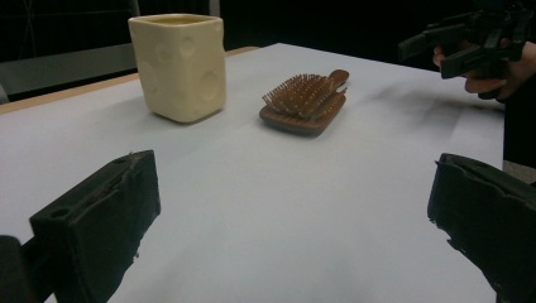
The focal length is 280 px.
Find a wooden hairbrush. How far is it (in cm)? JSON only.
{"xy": [300, 110], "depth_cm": 30.8}
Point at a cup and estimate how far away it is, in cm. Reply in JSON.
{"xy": [177, 39], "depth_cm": 27.1}
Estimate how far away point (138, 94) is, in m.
0.41
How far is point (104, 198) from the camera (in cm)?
6.3
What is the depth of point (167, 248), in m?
0.18
